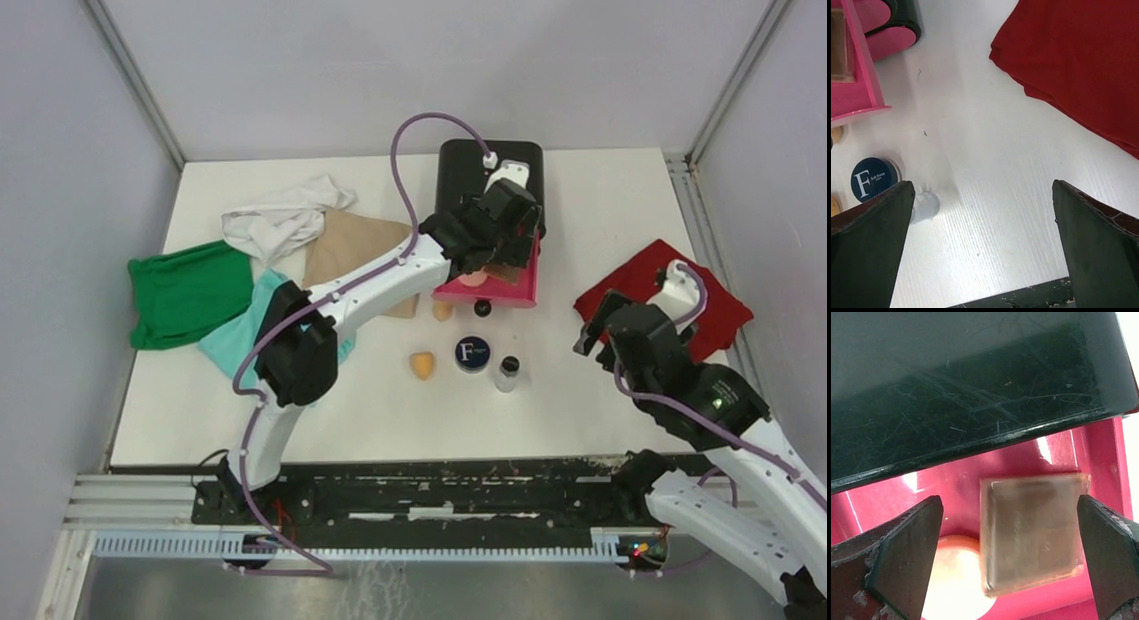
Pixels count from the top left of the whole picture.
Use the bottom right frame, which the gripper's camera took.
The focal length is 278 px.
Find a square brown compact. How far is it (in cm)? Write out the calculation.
Pixel: (1032, 534)
Opposite edges: (1034, 476), (1034, 587)
Apparent size = 587 - 476 = 111 px
Actual size ~ 6.6 cm
Distance from the camera = focal length * actual size / apparent size = 278 * 6.6 / 111 = 16.5 cm
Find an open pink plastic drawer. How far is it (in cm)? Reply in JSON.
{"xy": [1106, 460], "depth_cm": 15.7}
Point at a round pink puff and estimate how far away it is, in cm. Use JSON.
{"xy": [952, 572], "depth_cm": 16.4}
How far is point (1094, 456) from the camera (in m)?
0.17
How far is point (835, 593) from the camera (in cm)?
5.8
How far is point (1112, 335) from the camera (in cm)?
12.1
